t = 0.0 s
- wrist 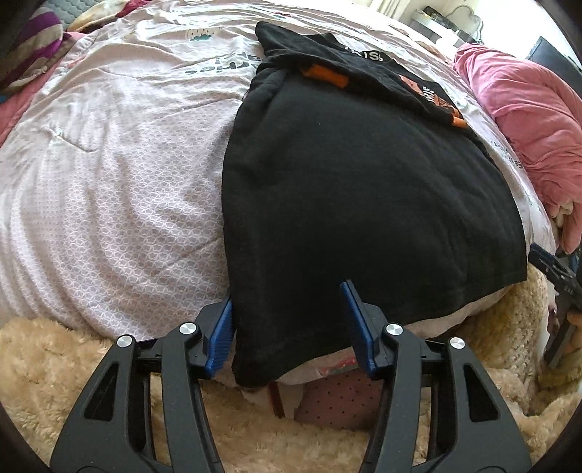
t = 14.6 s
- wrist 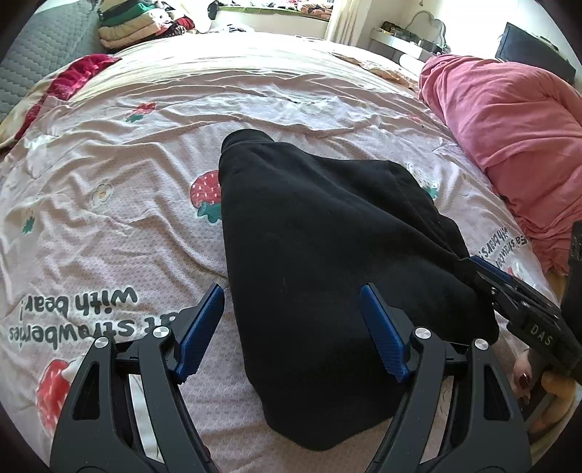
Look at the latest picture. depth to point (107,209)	185 mm.
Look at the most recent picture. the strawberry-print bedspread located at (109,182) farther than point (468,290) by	81 mm.
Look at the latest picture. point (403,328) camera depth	76 mm.
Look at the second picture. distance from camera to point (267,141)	207 mm.
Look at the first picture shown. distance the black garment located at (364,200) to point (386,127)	108 mm.
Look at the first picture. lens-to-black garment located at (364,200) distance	147 mm.
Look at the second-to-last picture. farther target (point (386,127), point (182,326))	Point (386,127).
